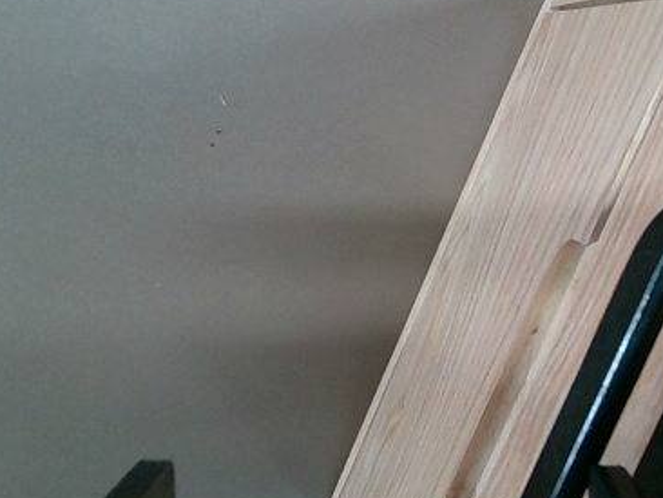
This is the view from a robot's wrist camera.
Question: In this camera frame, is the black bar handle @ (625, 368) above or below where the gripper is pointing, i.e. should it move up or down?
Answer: up

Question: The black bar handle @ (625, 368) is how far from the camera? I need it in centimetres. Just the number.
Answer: 13.9

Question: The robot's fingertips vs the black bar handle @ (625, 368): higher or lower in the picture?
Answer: lower

